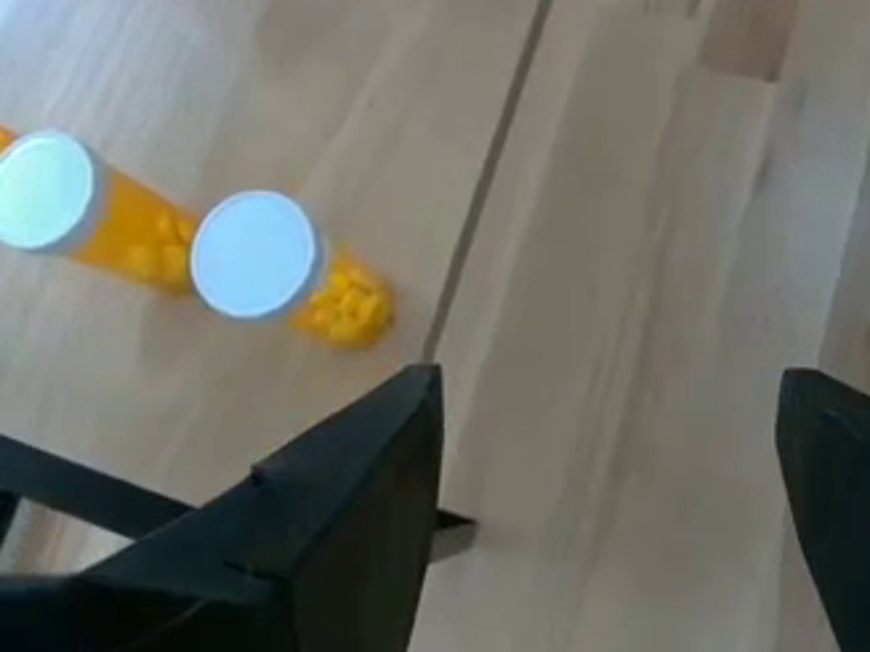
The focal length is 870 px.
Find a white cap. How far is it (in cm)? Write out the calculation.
Location: (256, 262)
Edge pixels: (192, 255), (323, 255)
Apparent size = 323 − 192 = 131 px
Real size ≈ 2.7 cm
Distance = focal length × real size / apparent size = 870 × 2.7 / 131 = 17.9 cm
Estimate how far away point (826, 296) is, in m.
0.364
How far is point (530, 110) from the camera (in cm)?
40.0
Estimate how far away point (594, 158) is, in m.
0.391
